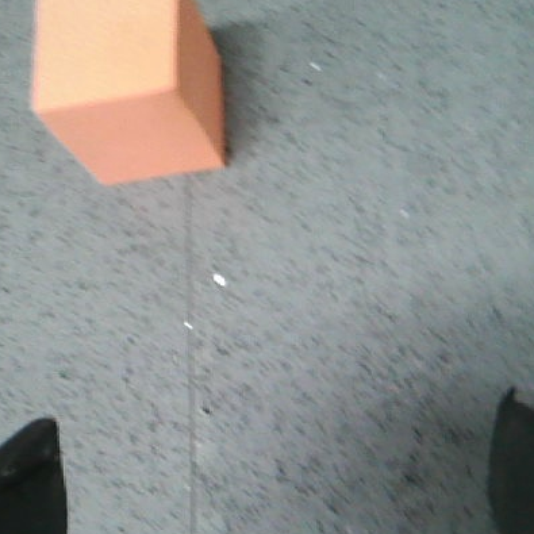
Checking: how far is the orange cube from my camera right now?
256 mm.

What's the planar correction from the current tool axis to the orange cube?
57 mm left, 50 mm up.

